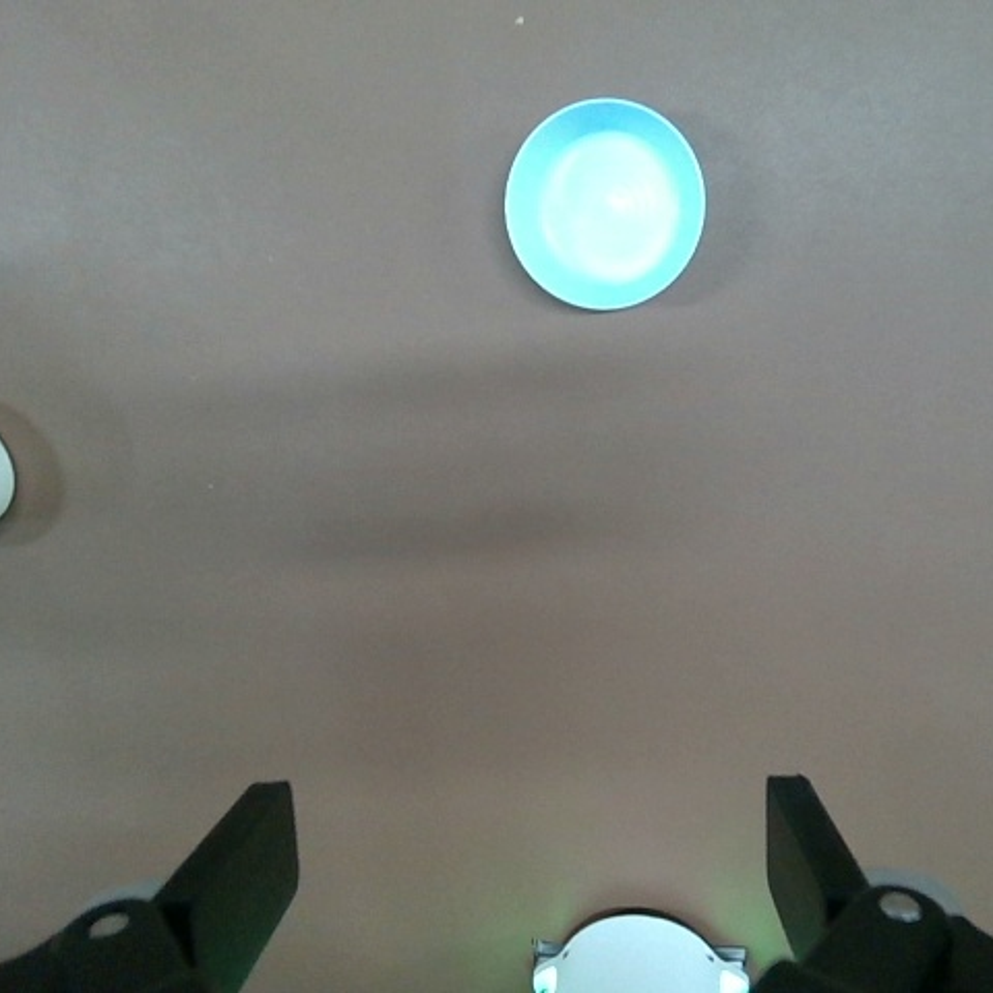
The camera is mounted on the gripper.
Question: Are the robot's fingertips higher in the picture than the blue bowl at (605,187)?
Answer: no

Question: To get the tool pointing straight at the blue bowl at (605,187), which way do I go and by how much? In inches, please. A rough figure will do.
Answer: 1 to the right, 9 up

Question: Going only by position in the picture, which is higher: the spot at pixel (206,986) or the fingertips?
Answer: the fingertips

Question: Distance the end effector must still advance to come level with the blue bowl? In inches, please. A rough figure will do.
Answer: 15

